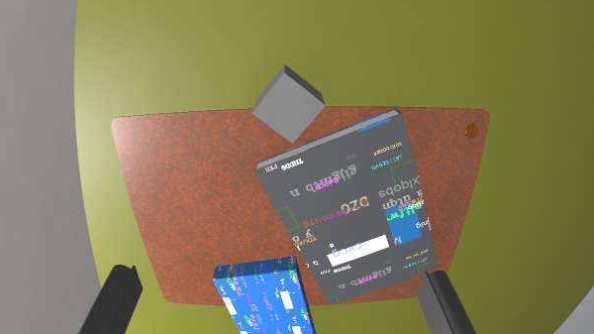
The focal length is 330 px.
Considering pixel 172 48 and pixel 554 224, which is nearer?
pixel 172 48

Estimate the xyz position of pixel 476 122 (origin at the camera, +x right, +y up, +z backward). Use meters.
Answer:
(0.214, 0.052, -0.349)

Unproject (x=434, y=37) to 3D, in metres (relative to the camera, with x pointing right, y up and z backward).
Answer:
(0.144, 0.136, -0.307)

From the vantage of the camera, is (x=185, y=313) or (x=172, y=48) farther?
(x=185, y=313)

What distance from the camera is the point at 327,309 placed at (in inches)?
19.20

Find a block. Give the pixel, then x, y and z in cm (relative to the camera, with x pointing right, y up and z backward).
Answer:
[288, 104], at (-0.7, 5.5, -28.9)

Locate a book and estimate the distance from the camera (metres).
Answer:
(353,206), 0.372 metres

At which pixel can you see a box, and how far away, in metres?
(267, 300), 0.432 metres

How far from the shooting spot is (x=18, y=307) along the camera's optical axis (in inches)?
15.06

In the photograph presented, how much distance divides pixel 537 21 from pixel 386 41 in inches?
7.92

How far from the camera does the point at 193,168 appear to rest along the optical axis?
14.48 inches

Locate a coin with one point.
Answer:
(471, 131)

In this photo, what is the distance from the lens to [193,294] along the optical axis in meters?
0.466

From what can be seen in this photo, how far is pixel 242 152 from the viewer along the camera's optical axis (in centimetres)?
36.0

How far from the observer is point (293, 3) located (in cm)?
29.2

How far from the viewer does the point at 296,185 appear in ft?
1.174

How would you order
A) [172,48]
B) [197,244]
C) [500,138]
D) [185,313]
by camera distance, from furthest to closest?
1. [185,313]
2. [197,244]
3. [500,138]
4. [172,48]

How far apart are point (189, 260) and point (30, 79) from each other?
37.1cm

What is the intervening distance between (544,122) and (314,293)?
41.0 centimetres

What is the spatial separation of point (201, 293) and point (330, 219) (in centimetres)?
24.3

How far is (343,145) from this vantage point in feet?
1.107
